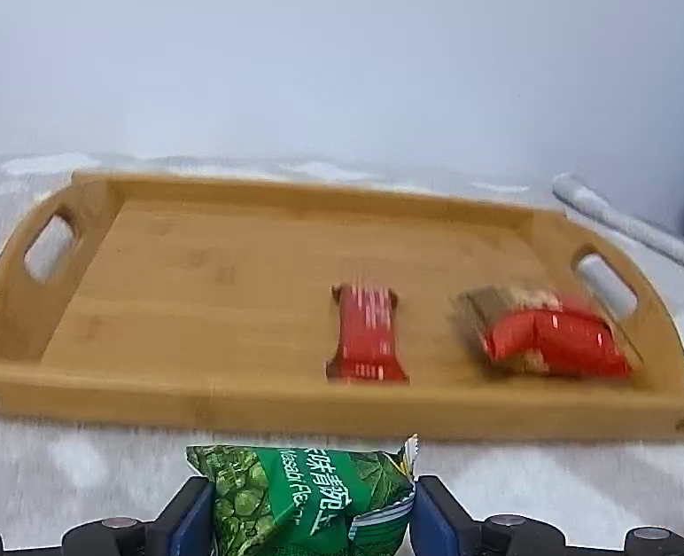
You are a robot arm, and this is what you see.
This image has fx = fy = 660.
Input: How much more distant than point <224, 421> is point <233, 107>, in millimetres?
Output: 412
Input: Compare the depth of point <260, 352> and point <504, 409>; which is closer to the camera?
Output: point <504, 409>
Input: Depth of point <209, 303> from the viewer, in millimetres?
Output: 350
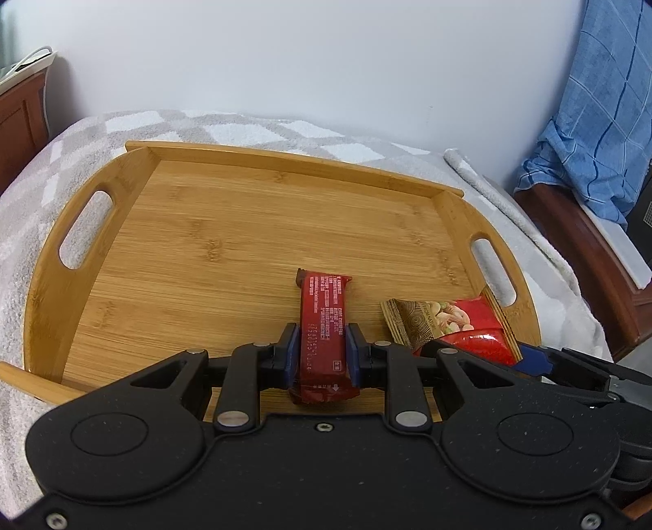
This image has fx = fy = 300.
Input: Compare the depth of point <516, 246> and point <164, 220>; which is closer to the camera?
Output: point <164, 220>
Input: Depth of point <423, 42> from the viewer, in millimetres?
Output: 385
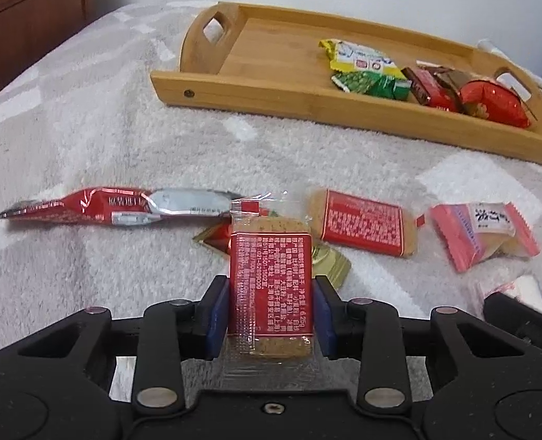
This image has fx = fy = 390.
Input: Compare the depth of point <128, 266> and point <50, 118>; which is closer to the camera?
Output: point <128, 266>
Input: Depth of point <42, 257> from the viewer, in millimetres?
Output: 188
